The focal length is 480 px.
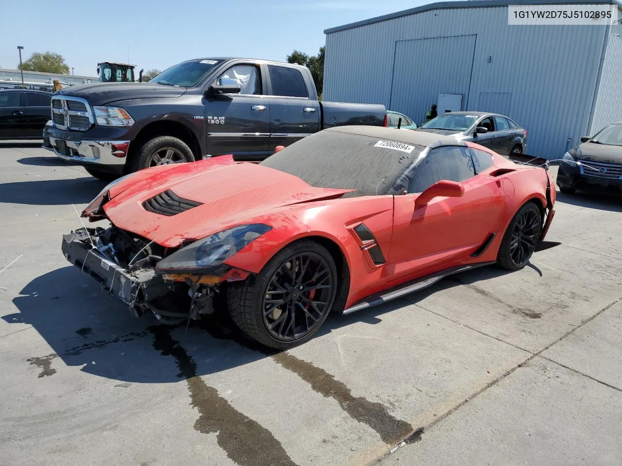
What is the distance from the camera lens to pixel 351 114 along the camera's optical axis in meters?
8.33

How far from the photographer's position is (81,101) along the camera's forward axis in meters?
6.30

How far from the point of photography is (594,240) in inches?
258

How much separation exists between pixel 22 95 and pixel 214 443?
44.3ft

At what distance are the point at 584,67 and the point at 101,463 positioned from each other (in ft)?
61.8

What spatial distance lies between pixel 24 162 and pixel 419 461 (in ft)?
33.9

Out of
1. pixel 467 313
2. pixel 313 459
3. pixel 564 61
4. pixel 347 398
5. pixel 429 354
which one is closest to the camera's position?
pixel 313 459

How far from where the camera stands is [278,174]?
390 centimetres

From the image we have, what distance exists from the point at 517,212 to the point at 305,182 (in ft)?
7.50

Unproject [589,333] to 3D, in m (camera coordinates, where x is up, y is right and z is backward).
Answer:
(-0.78, 2.14, -3.72)

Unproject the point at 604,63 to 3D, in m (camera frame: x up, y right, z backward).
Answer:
(5.69, 9.83, -16.22)

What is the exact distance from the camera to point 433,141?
4.09m

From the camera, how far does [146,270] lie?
9.09 feet

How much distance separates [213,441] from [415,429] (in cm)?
101

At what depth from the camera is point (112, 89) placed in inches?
252

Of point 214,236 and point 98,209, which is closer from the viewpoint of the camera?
point 214,236

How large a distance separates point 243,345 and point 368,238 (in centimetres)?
110

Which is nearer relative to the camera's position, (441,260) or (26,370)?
(26,370)

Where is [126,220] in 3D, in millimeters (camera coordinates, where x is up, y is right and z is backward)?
(85, -1259, -3303)

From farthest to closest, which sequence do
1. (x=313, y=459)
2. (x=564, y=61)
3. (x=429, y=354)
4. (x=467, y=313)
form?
(x=564, y=61)
(x=467, y=313)
(x=429, y=354)
(x=313, y=459)

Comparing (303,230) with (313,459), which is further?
(303,230)

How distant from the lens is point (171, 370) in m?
2.82

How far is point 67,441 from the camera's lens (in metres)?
2.21
